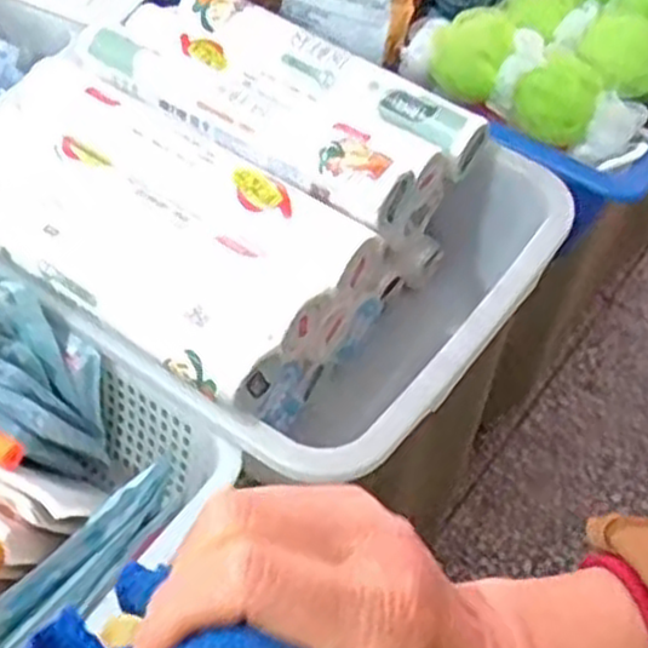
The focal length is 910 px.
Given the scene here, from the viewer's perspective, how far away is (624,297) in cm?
150.0

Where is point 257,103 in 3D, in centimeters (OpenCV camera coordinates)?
(-5.2, -17.3, 71.5)

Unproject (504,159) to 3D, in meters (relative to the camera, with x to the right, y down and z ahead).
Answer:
(0.148, -0.136, 0.763)

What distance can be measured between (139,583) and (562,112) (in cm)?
63.0

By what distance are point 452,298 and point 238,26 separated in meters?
0.309

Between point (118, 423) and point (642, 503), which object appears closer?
point (118, 423)

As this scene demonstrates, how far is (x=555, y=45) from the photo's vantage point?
87.8 centimetres

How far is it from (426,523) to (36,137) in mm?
757

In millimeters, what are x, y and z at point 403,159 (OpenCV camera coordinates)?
(59, -123, 686)

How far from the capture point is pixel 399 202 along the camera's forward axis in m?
0.678

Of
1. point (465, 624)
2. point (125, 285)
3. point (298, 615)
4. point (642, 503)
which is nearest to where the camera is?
point (298, 615)

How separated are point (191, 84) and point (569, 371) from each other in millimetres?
863

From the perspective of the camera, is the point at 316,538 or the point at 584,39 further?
the point at 584,39

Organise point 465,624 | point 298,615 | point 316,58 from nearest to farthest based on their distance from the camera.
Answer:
point 298,615 → point 465,624 → point 316,58

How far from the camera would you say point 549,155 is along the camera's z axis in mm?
787

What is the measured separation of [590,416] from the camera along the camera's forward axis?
4.495 feet

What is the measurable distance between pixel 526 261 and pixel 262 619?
1.605ft

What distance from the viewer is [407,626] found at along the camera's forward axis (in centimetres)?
24.0

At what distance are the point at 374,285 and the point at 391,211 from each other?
111 mm

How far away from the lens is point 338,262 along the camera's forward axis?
0.599 meters

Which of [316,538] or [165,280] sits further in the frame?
[165,280]

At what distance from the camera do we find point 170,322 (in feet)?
1.921

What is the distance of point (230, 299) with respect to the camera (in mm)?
598
